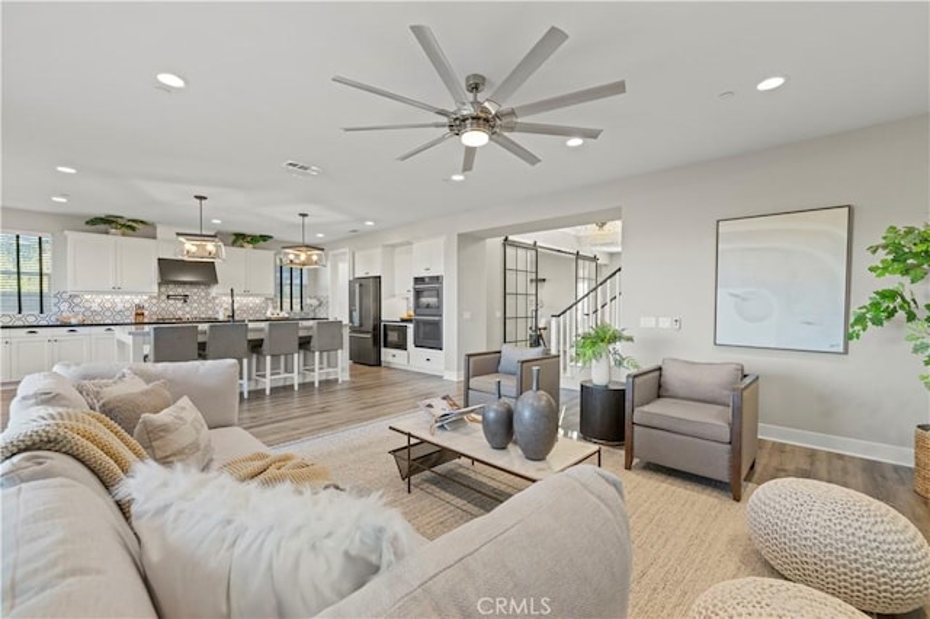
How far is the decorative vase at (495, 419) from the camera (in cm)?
221.3
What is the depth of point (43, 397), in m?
1.621
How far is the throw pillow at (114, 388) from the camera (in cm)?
203.7
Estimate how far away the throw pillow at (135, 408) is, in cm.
195.6
